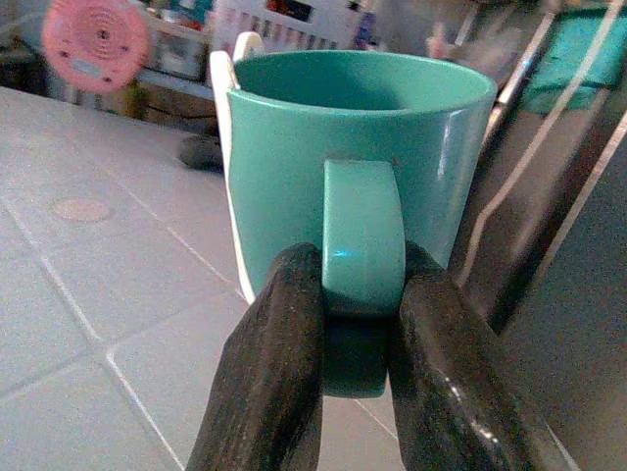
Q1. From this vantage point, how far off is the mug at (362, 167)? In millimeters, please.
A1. 87 mm

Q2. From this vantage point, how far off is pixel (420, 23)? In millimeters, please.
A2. 935 mm

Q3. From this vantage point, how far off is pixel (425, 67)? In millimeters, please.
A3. 148 mm

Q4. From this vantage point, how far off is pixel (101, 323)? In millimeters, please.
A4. 250 mm

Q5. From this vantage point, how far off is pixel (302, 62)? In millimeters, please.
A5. 157 mm

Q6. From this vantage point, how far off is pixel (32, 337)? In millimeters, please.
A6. 226 mm

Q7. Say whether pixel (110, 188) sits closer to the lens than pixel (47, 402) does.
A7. no

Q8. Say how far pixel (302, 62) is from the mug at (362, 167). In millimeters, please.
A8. 89 mm

